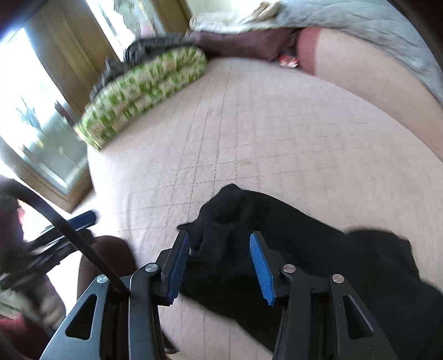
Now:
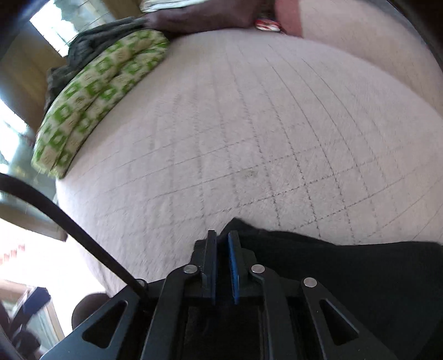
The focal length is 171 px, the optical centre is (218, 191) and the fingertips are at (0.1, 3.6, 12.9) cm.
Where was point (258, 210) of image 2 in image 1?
[247, 181]
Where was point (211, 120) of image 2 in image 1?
[229, 129]
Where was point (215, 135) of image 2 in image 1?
[230, 139]
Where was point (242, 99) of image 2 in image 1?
[253, 118]
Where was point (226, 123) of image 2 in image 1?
[239, 132]
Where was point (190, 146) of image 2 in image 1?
[212, 142]
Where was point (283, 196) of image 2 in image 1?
[264, 178]
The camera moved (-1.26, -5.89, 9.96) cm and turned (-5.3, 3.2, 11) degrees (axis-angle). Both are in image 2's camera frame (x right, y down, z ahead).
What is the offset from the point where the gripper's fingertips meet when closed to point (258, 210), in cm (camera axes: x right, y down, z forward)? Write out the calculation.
Same point in image 1: (247, 181)
Lens distortion: small
Without the rotation = (247, 181) rotated by (5.3, -3.2, -11) degrees = (234, 161)
Parallax in y = 161 - 210 = -49 px
Pixels from centre = 161 - 191 = -30 px
Depth = (focal length × move down - pixels from centre × move ahead) / parallax = (171 × (-5.89) - (-30) × 9.96) / (-49) = (-1007.19 - (-298.8)) / (-49) = -708.39 / (-49) = 14.5 cm
Right of the camera = (x - centre x) × depth / focal length = (258 - 218) × 14.5 / 171 = 3.4 cm
Down from the camera = (y - centre y) × depth / focal length = (210 - 191) × 14.5 / 171 = 1.6 cm
Offset = (right, down, depth) - fingertips = (3.4, 1.6, 14.5) - (0.1, 3.6, 12.9) = (3.3, -2.0, 1.6) cm
Would closing now pinch that exact spot? no
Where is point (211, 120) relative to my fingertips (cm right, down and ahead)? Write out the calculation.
Same point in image 1: (229, 129)
Lens distortion: small
Without the rotation = (229, 129) rotated by (5.3, -3.2, -11) degrees = (206, 110)
Parallax in y = 110 - 120 = -10 px
Pixels from centre = 110 - 191 = -81 px
Depth = (focal length × move down - pixels from centre × move ahead) / parallax = (171 × (-5.89) - (-81) × 9.96) / (-10) = (-1007.19 - (-806.76)) / (-10) = -200.43 / (-10) = 20.0 cm
Right of the camera ≈ -1.0 cm
Down from the camera ≈ -8.8 cm
Offset = (right, down, depth) - fingertips = (-1.0, -8.8, 20.0) - (0.1, 3.6, 12.9) = (-1.1, -12.4, 7.1) cm
Would closing now pinch that exact spot? no
